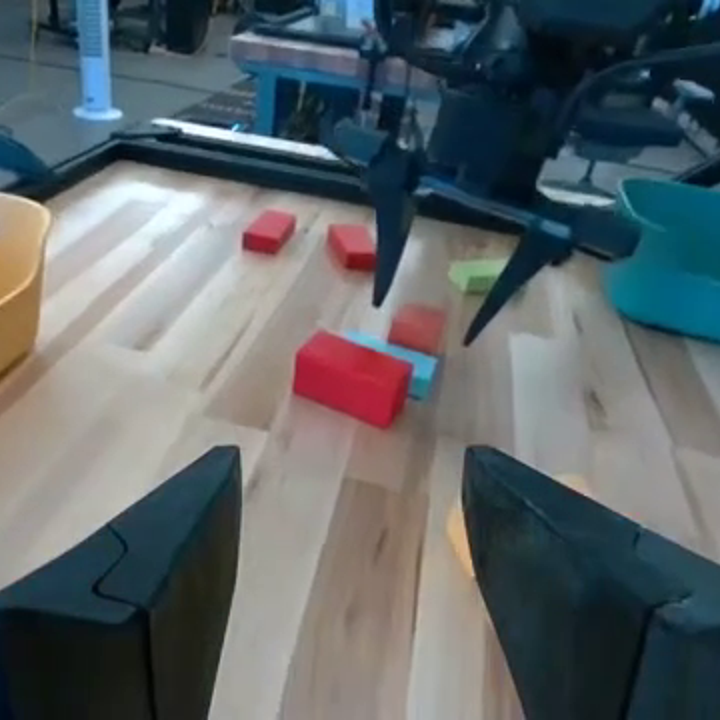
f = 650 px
Does the red block @ (351, 379) stay within the width that fits between gripper fingers opened to 0.025 m?
No.
The location of the small blue rectangular block @ (423, 363): how do I move the red block @ (351, 379) there, using the camera's left/right, up/down and forward/back? (in m)
Right: 0.046 m, then up: 0.009 m, then forward: 0.036 m.
